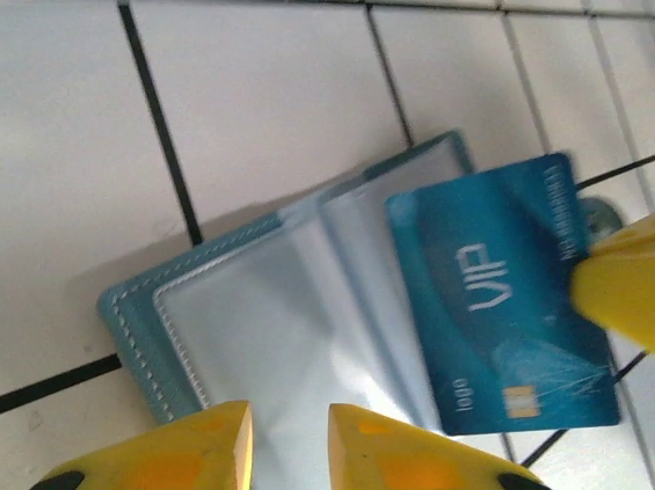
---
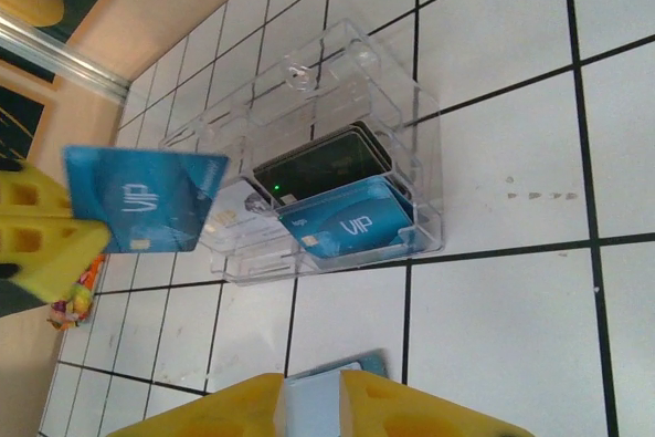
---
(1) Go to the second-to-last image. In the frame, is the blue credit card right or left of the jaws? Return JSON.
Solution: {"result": "right"}
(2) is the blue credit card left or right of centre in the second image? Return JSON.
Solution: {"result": "left"}
